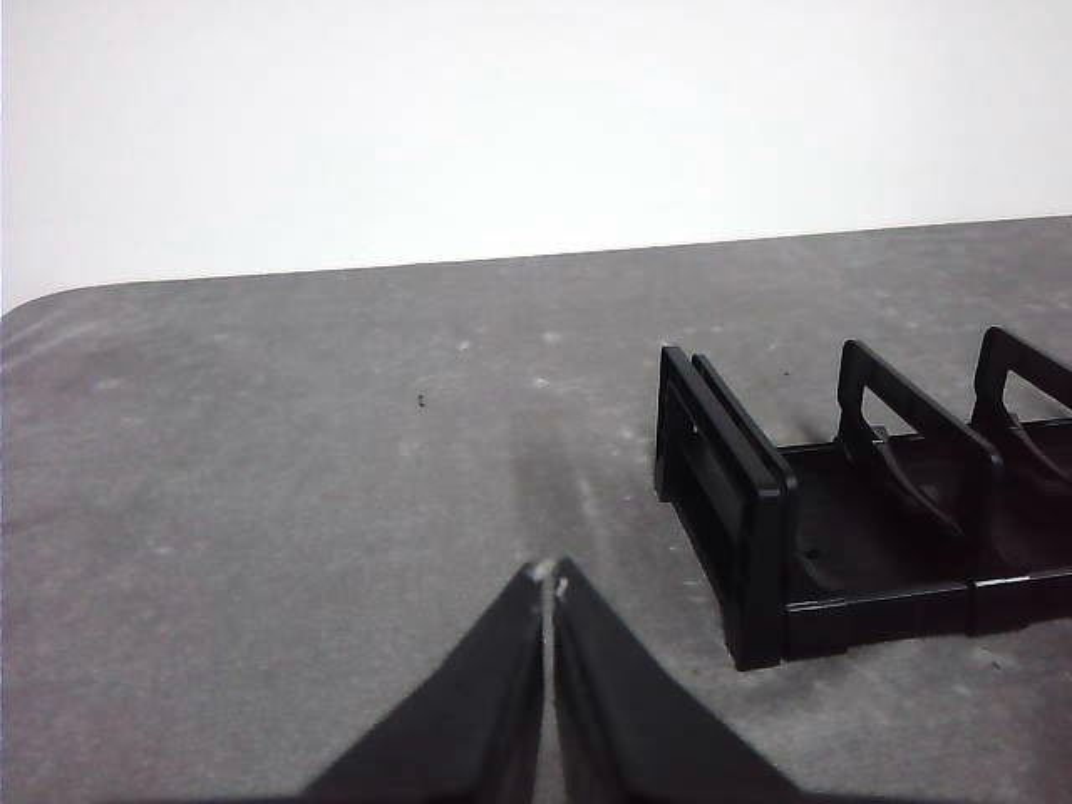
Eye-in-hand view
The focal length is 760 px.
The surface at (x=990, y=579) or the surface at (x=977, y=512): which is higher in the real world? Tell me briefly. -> The one that's higher is the surface at (x=977, y=512).
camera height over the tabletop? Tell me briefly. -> The camera is 22.0 centimeters above the tabletop.
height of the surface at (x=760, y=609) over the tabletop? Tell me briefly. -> Relative to the tabletop, the height of the surface at (x=760, y=609) is 2.7 centimeters.
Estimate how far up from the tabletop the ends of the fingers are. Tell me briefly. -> The fingertips are 13.5 centimeters off the tabletop.
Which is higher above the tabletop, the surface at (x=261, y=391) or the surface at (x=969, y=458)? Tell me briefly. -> The one that's higher is the surface at (x=969, y=458).
